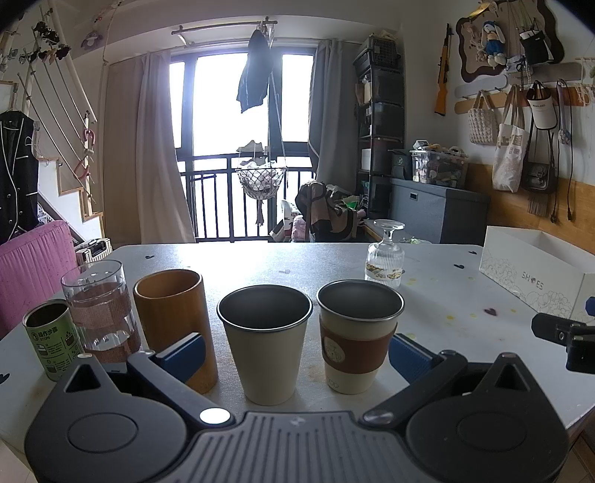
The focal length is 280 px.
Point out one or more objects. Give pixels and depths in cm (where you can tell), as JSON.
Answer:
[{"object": "plain white cup", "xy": [265, 334], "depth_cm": 20.5}, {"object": "green tin", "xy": [52, 338]}, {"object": "wooden tumbler", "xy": [173, 316], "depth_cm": 21.8}, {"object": "clear glass", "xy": [99, 305]}, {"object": "brown sleeve", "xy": [361, 356], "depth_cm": 23.6}]

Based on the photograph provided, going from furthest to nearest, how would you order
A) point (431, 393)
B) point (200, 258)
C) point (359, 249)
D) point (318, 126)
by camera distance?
1. point (318, 126)
2. point (359, 249)
3. point (200, 258)
4. point (431, 393)

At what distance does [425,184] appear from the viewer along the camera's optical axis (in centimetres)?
148.4

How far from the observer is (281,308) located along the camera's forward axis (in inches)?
10.64

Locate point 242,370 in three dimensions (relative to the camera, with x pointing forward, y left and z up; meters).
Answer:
(0.237, 0.049, -0.091)

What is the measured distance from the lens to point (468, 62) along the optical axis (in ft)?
3.97

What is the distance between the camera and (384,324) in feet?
0.73

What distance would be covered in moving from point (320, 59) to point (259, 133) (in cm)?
95.1

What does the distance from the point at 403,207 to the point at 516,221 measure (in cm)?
82.0

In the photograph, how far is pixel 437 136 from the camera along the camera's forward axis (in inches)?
71.50

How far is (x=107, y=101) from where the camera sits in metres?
1.92

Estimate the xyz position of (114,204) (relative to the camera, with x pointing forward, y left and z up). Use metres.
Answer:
(2.313, 1.835, 0.665)

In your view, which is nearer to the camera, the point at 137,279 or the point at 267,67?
the point at 137,279

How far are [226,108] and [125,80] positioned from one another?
1.15 meters

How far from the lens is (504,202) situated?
1.19 m

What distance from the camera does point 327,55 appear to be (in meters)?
2.00

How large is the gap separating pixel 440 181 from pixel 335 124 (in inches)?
48.00

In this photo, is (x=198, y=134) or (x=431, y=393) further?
(x=198, y=134)
